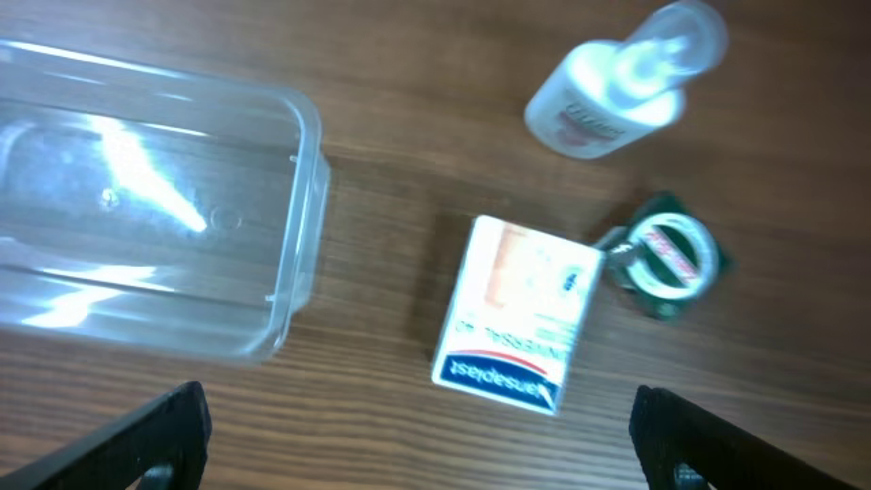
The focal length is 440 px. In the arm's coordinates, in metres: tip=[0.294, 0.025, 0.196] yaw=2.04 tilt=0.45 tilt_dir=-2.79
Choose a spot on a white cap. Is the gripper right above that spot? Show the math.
White cap: at (672, 49)
Spot straight below the gripper: (414, 298)
Offset right in the picture ≈ 0.105 m
Offset up in the picture ≈ 0.118 m
Picture right, in the arm's axes = (cos(yaw), sin(yaw)) = (cos(2.04), sin(2.04)) = (-0.452, 0.892)
Picture up, in the arm's axes = (-sin(yaw), cos(yaw)) = (-0.892, -0.452)
Move = offset right × picture right + offset up × picture up = 0.105 × (-0.452, 0.892) + 0.118 × (-0.892, -0.452) = (-0.153, 0.040) m
Goal = tip + move = (0.294, 0.025) + (-0.153, 0.040) = (0.141, 0.065) m
Length of the move = √((-0.153)² + 0.040²) = 0.158 m
Lined up (within 0.02 m)? 0.158 ≥ 0.02, so no
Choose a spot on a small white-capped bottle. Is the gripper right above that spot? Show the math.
Small white-capped bottle: at (609, 97)
Spot straight below the gripper: (414, 298)
Offset right in the picture ≈ 0.094 m
Offset up in the picture ≈ 0.109 m
Picture right, in the arm's axes = (cos(yaw), sin(yaw)) = (cos(2.04), sin(2.04)) = (-0.452, 0.892)
Picture up, in the arm's axes = (-sin(yaw), cos(yaw)) = (-0.892, -0.452)
Move = offset right × picture right + offset up × picture up = 0.094 × (-0.452, 0.892) + 0.109 × (-0.892, -0.452) = (-0.140, 0.035) m
Goal = tip + move = (0.294, 0.025) + (-0.140, 0.035) = (0.154, 0.060) m
Length of the move = √((-0.140)² + 0.035²) = 0.144 m
Lined up (within 0.02 m)? 0.144 ≥ 0.02, so no
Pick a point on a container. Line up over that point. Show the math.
Container: at (165, 169)
Spot straight below the gripper: (414, 298)
Offset right in the picture ≈ -0.173 m
Offset up in the picture ≈ 0.088 m
Picture right, in the arm's axes = (cos(yaw), sin(yaw)) = (cos(2.04), sin(2.04)) = (-0.452, 0.892)
Picture up, in the arm's axes = (-sin(yaw), cos(yaw)) = (-0.892, -0.452)
Move = offset right × picture right + offset up × picture up = -0.173 × (-0.452, 0.892) + 0.088 × (-0.892, -0.452) = (0.000, -0.194) m
Goal = tip + move = (0.294, 0.025) + (0.000, -0.194) = (0.294, -0.169) m
Length of the move = √(0.000² + (-0.194)²) = 0.194 m
Lined up before the move (within 0.02 m)? 0.194 ≥ 0.02, so no
